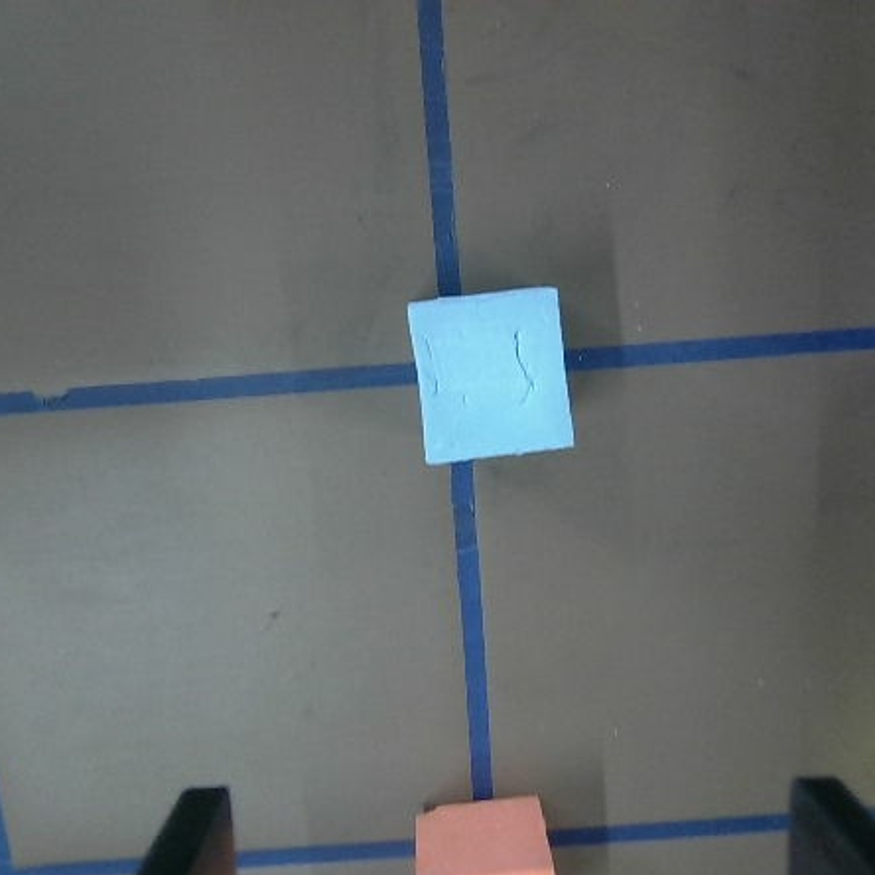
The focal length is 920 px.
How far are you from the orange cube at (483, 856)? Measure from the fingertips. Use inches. That's about 10.8 in.
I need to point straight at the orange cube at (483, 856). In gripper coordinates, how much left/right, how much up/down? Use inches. Move 0.3 in right and 5.5 in down.
